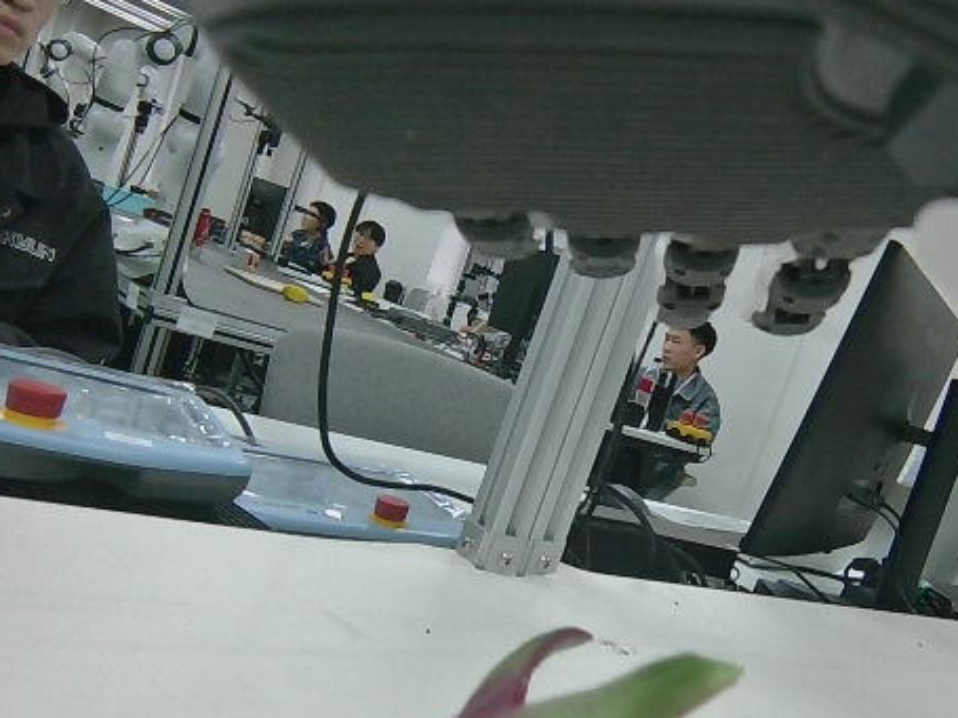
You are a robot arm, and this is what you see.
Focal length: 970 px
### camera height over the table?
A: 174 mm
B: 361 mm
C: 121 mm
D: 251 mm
A: 174 mm

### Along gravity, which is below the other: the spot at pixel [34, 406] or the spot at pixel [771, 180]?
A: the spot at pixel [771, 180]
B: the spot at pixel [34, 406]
B: the spot at pixel [34, 406]

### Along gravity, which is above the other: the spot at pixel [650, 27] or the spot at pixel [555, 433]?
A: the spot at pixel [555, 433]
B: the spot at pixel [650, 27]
B: the spot at pixel [650, 27]

